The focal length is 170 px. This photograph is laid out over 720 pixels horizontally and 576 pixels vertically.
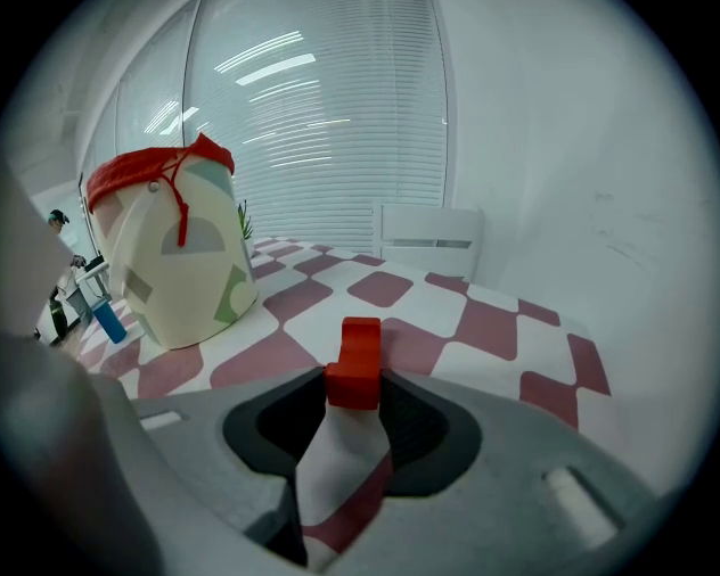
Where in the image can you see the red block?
(357, 360)

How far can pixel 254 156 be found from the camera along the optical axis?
495 millimetres

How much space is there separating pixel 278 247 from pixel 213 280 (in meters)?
0.31

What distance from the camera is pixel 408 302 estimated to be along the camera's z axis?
0.676 ft

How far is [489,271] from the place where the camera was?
55.9 centimetres

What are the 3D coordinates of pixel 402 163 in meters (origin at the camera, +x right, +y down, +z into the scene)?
(0.137, -0.393, 0.467)

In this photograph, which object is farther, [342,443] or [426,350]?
[426,350]

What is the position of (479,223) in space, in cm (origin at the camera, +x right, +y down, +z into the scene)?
(39.4, -21.2, 48.7)

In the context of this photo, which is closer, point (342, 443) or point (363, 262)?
point (342, 443)

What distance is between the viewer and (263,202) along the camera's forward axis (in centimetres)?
58.6

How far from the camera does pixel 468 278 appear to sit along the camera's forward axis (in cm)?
57.9

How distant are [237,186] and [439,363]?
33.95 inches

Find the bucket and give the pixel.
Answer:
[178, 271]

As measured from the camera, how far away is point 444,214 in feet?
1.58

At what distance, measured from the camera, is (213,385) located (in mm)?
106

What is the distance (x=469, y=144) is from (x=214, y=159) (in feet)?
2.07

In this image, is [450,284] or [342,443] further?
[450,284]

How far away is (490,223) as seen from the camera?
19.16 inches

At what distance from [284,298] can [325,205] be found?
0.47 meters
